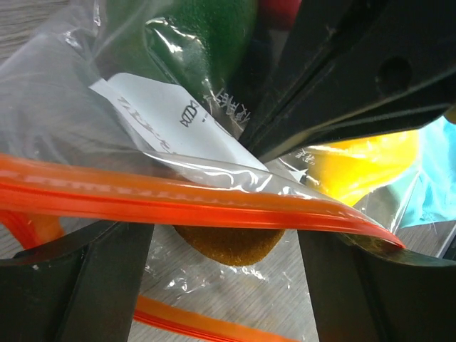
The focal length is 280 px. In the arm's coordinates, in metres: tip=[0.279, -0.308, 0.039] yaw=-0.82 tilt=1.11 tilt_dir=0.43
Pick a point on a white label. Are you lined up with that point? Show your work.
White label: at (162, 112)
Going straight down, the gripper lands at: (203, 204)
Gap right in the picture ≈ -0.048 m
Gap up in the picture ≈ 0.031 m
Picture right, in the arm's axes = (cos(yaw), sin(yaw)) = (cos(-0.82), sin(-0.82)) = (0.682, -0.731)
Picture up, in the arm's axes = (-sin(yaw), cos(yaw)) = (0.731, 0.682)
Move = gap right × picture right + gap up × picture up = -0.048 × (0.682, -0.731) + 0.031 × (0.731, 0.682) = (-0.010, 0.056) m
Target = tip + move = (0.279, -0.308) + (-0.010, 0.056) = (0.269, -0.252) m
Distance to move = √((-0.010)² + 0.056²) = 0.057 m
Lined up (within 0.02 m)? 0.057 ≥ 0.02, so no
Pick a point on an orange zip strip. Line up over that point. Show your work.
Orange zip strip: at (33, 187)
Going straight down, the gripper lands at: (203, 204)
Gap right in the picture ≈ -0.084 m
Gap up in the picture ≈ 0.001 m
Picture right, in the arm's axes = (cos(yaw), sin(yaw)) = (cos(-0.82), sin(-0.82)) = (0.682, -0.731)
Picture up, in the arm's axes = (-sin(yaw), cos(yaw)) = (0.731, 0.682)
Move = gap right × picture right + gap up × picture up = -0.084 × (0.682, -0.731) + 0.001 × (0.731, 0.682) = (-0.057, 0.062) m
Target = tip + move = (0.279, -0.308) + (-0.057, 0.062) = (0.222, -0.246) m
Distance to move = √((-0.057)² + 0.062²) = 0.084 m
Already lined up (within 0.02 m)? 0.084 ≥ 0.02, so no
